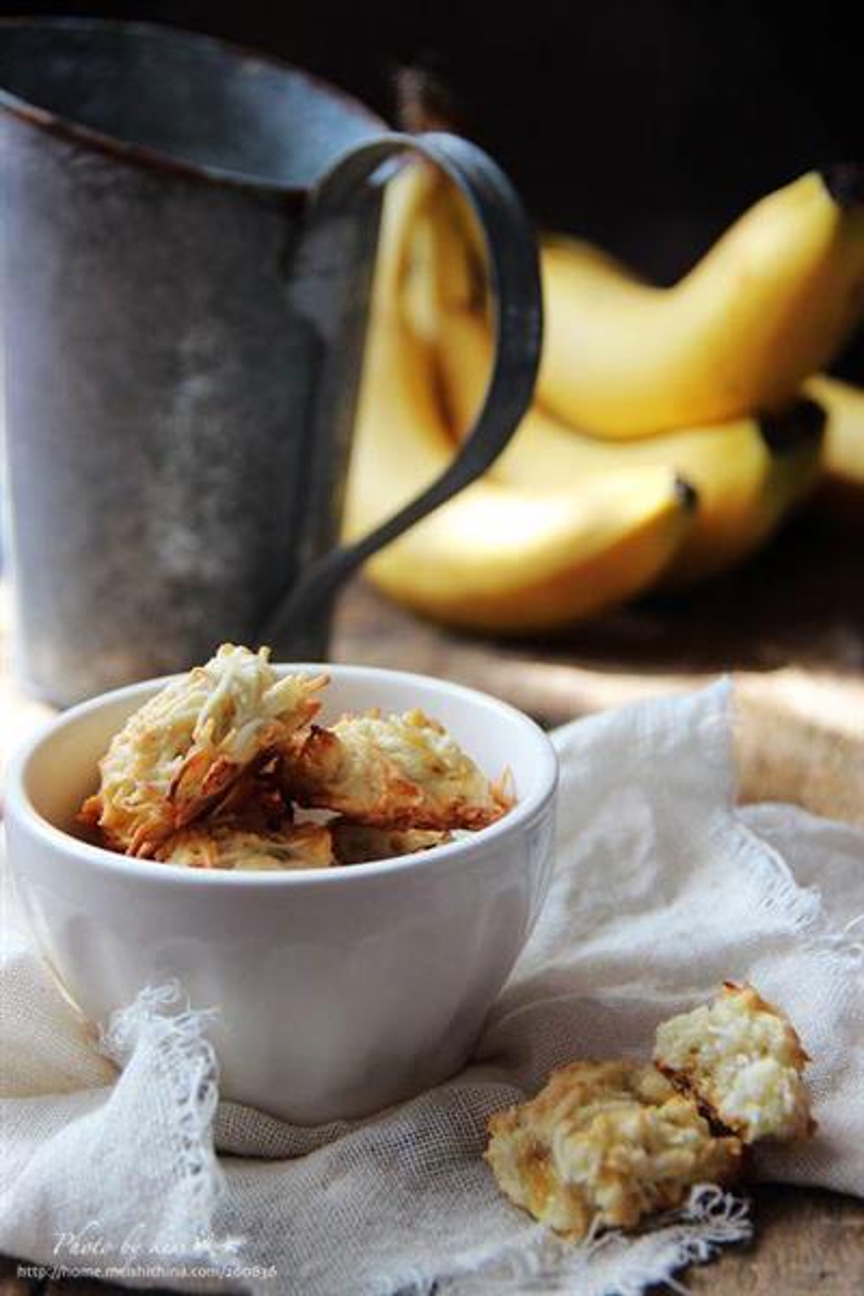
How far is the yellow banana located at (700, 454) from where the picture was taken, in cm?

Around 85.4 centimeters

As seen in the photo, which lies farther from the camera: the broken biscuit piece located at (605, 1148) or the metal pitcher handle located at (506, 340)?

The metal pitcher handle

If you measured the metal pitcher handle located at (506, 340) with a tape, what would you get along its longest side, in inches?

Around 5.1 inches

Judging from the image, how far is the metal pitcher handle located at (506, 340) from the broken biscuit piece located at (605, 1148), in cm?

Around 23.7 centimeters

